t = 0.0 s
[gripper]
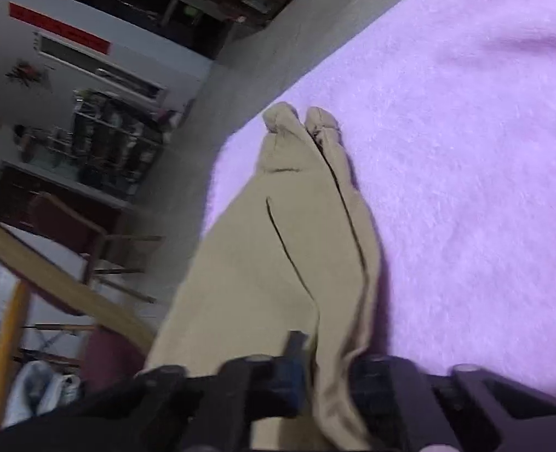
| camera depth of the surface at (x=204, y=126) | 2.60 m. |
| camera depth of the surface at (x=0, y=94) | 3.72 m. |
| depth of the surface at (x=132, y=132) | 3.70 m. |
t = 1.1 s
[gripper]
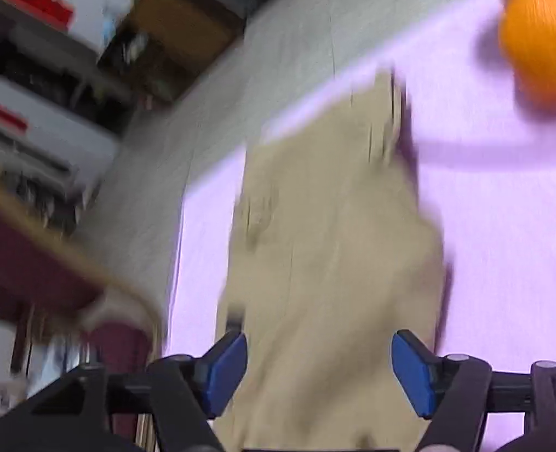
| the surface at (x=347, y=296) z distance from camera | 0.30 m. |
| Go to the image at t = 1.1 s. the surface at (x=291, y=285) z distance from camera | 0.36 m. |
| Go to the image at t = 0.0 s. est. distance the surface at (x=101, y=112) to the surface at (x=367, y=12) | 3.28 m. |
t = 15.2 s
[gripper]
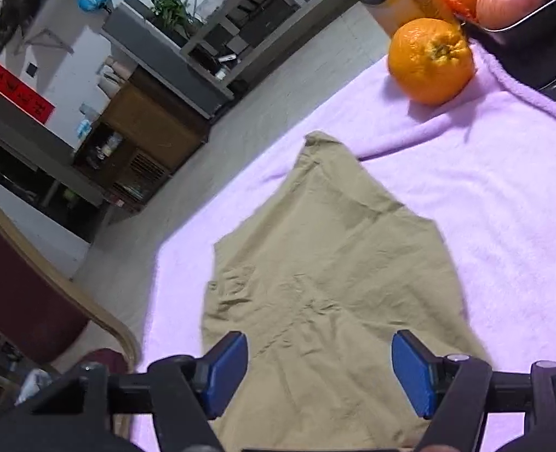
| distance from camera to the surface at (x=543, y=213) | 0.25 m. |
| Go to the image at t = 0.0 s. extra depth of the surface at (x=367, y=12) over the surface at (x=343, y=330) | 1.00 m. |
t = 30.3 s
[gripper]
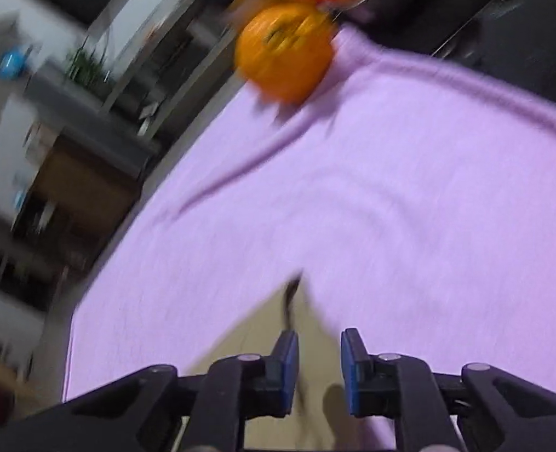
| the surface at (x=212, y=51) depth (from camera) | 2.03 m. |
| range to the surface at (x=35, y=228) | 2.30 m. |
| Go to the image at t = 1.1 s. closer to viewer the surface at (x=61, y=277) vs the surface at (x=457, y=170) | The surface at (x=457, y=170). |
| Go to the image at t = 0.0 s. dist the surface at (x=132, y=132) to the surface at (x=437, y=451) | 4.03 m. |
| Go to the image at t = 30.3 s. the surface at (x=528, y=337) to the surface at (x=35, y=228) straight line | 2.75 m. |
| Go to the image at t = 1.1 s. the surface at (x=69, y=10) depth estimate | 2.22 m. |
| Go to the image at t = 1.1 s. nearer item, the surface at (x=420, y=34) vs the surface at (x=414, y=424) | The surface at (x=414, y=424). |
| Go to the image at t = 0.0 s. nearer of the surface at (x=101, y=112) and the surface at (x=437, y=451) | The surface at (x=437, y=451). |
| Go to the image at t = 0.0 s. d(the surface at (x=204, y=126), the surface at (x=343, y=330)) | 2.61 m. |
